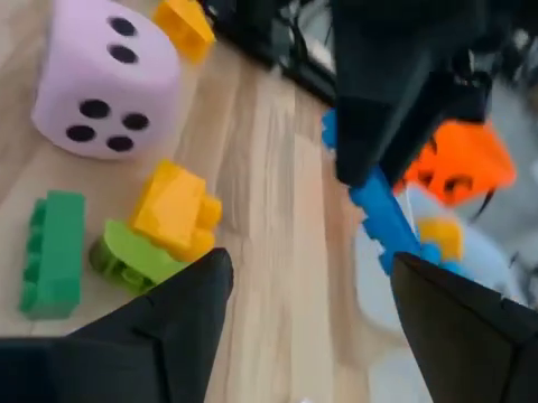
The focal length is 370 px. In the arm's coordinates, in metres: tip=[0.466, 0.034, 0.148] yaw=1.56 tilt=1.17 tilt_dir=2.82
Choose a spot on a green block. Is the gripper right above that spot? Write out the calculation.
Green block: at (54, 247)
Going straight down, the gripper lands at: (131, 381)
Error right in the image ≈ -0.066 m
Error up in the image ≈ 0.047 m
Image right, in the arm's axes = (cos(yaw), sin(yaw)) = (cos(1.56), sin(1.56)) = (0.011, 1.000)
Image up, in the arm's axes = (-sin(yaw), cos(yaw)) = (-1.000, 0.011)
Move = error right × image right + error up × image up = -0.066 × (0.011, 1.000) + 0.047 × (-1.000, 0.011) = (-0.048, -0.065) m
Target = tip + move = (0.466, 0.034) + (-0.048, -0.065) = (0.418, -0.031) m
Distance to move = √((-0.048)² + (-0.065)²) = 0.081 m
Lined up (within 0.02 m)? 0.081 ≥ 0.02, so no
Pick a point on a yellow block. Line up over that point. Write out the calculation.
Yellow block: at (178, 212)
Going straight down, the gripper lands at: (131, 381)
Error right in the image ≈ -0.006 m (measured in the arm's xy plane; from this camera angle, the point appears right of the landing spot)
Error up in the image ≈ 0.099 m
Image right, in the arm's axes = (cos(yaw), sin(yaw)) = (cos(1.56), sin(1.56)) = (0.011, 1.000)
Image up, in the arm's axes = (-sin(yaw), cos(yaw)) = (-1.000, 0.011)
Move = error right × image right + error up × image up = -0.006 × (0.011, 1.000) + 0.099 × (-1.000, 0.011) = (-0.099, -0.005) m
Target = tip + move = (0.466, 0.034) + (-0.099, -0.005) = (0.367, 0.029) m
Distance to move = √((-0.099)² + (-0.005)²) = 0.099 m
Lined up to begin with (within 0.02 m)? 0.099 ≥ 0.02, so no
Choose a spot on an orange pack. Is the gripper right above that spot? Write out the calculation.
Orange pack: at (462, 168)
Going straight down, the gripper lands at: (131, 381)
Error right in the image ≈ 0.289 m
Error up in the image ≈ 0.258 m
Image right, in the arm's axes = (cos(yaw), sin(yaw)) = (cos(1.56), sin(1.56)) = (0.011, 1.000)
Image up, in the arm's axes = (-sin(yaw), cos(yaw)) = (-1.000, 0.011)
Move = error right × image right + error up × image up = 0.289 × (0.011, 1.000) + 0.258 × (-1.000, 0.011) = (-0.255, 0.292) m
Target = tip + move = (0.466, 0.034) + (-0.255, 0.292) = (0.211, 0.326) m
Distance to move = √((-0.255)² + 0.292²) = 0.388 m
Lined up (within 0.02 m)? 0.388 ≥ 0.02, so no
